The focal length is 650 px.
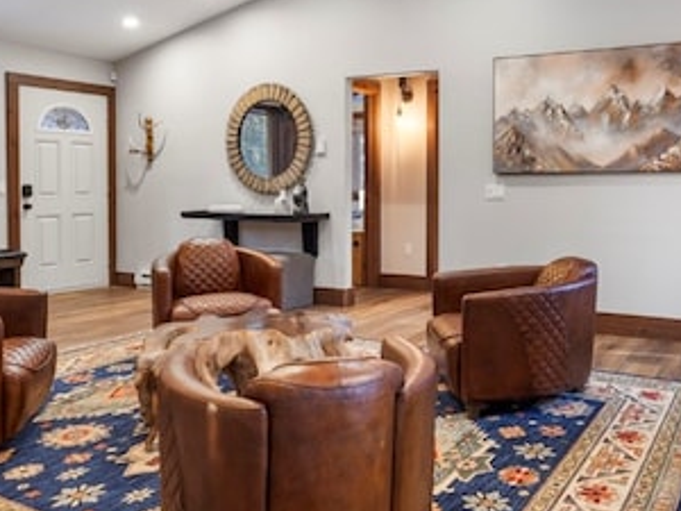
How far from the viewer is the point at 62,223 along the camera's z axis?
7435mm

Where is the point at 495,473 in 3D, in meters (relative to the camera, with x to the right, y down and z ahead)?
(0.62, 0.85, 2.57)

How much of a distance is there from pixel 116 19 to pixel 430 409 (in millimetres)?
5913

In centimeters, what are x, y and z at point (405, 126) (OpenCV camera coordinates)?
(74, -144, 713)

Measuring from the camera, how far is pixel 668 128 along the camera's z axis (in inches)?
168

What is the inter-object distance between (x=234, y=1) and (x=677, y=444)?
5.53 meters

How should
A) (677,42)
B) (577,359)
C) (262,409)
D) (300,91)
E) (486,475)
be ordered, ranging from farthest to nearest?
(300,91), (677,42), (577,359), (486,475), (262,409)

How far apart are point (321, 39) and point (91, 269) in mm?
3661

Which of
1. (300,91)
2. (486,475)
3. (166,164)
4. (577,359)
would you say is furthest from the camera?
(166,164)

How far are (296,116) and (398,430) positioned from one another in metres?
5.00

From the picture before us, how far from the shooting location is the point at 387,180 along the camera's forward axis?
7.33m

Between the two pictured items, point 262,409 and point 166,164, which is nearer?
point 262,409

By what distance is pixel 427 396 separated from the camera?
67.9 inches

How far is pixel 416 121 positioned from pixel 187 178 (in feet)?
8.16

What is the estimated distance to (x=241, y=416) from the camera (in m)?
1.49

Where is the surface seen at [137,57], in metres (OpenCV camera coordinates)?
(-2.16, -2.18, 7.48)

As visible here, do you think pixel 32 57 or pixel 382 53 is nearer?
pixel 382 53

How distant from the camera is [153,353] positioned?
293 centimetres

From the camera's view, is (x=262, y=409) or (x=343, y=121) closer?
(x=262, y=409)

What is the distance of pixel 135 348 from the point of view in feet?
15.7

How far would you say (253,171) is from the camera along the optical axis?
6.69m

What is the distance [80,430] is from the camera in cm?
330

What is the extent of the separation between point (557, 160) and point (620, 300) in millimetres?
1169
